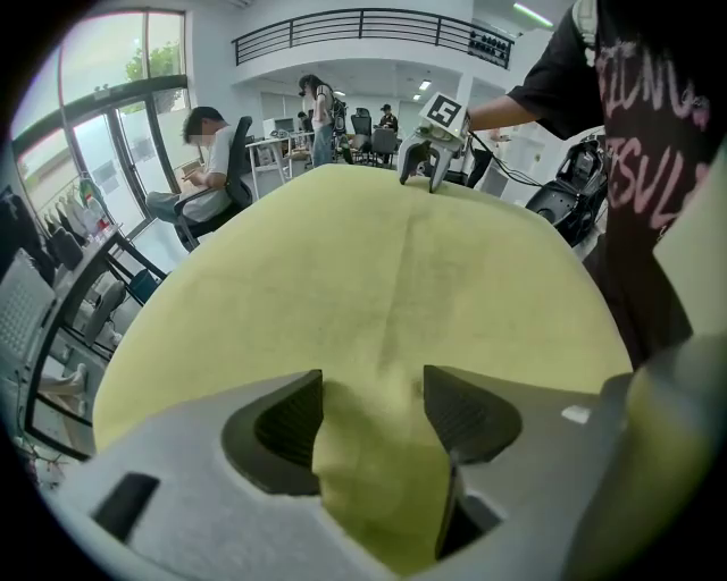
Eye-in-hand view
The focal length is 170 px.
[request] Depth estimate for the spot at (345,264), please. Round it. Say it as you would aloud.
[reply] fifteen centimetres
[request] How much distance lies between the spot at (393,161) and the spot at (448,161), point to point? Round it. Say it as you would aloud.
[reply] three hundred seventy-seven centimetres
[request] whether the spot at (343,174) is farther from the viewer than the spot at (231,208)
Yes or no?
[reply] no
